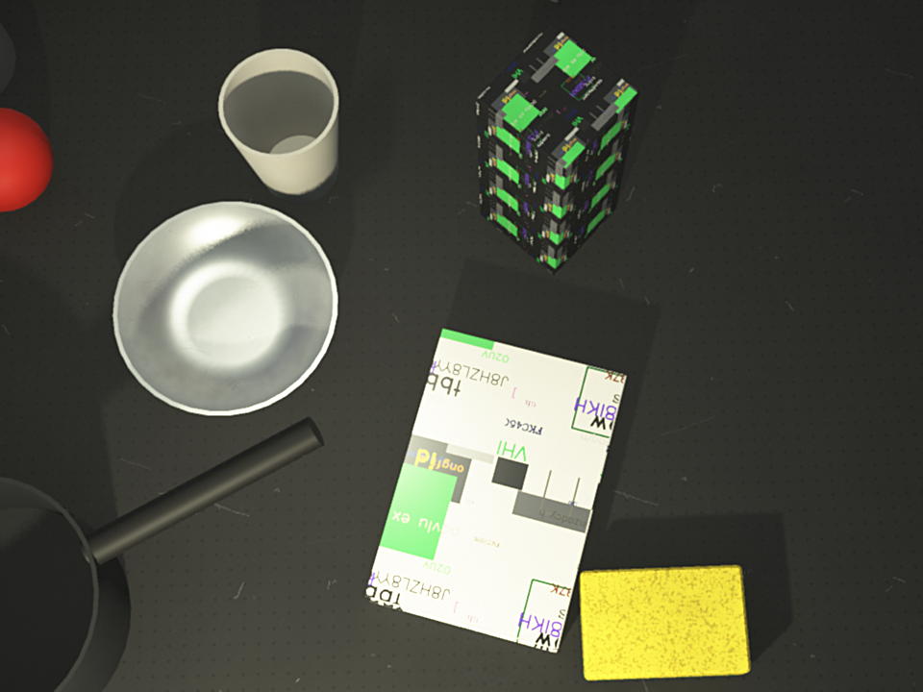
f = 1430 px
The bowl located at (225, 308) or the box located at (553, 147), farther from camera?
bowl
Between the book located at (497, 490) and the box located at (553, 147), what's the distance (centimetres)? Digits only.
25
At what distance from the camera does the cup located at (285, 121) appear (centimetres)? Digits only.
109
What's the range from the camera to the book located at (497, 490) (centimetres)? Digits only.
100
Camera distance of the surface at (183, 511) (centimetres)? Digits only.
93
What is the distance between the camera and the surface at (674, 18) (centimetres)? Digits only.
114
